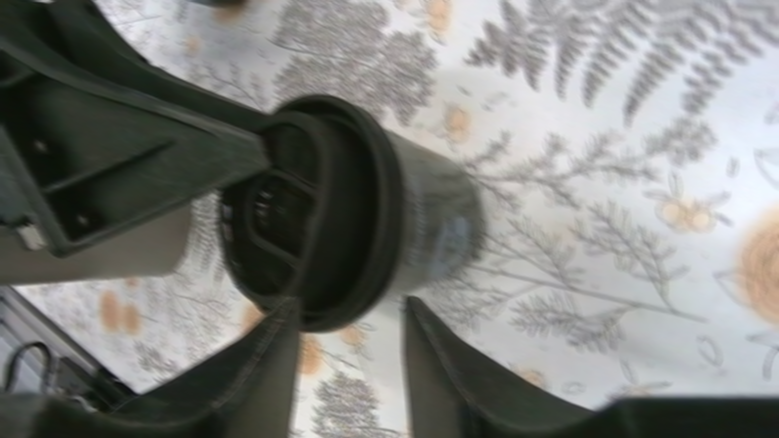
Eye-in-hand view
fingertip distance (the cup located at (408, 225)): 5cm.
